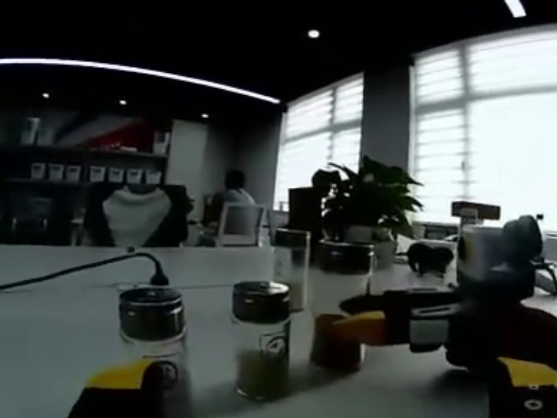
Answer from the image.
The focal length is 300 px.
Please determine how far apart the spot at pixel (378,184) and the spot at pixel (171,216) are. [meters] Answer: 0.805m or so.
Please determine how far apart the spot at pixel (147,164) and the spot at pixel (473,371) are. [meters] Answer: 5.204m or so.
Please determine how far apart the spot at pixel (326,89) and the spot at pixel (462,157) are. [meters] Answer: 2.172m or so.
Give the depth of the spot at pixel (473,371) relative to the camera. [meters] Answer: It's about 0.208m away.
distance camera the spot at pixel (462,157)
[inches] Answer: It's roughly 84.2in from the lens.
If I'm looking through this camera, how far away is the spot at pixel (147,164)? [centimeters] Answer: Around 472.8cm.
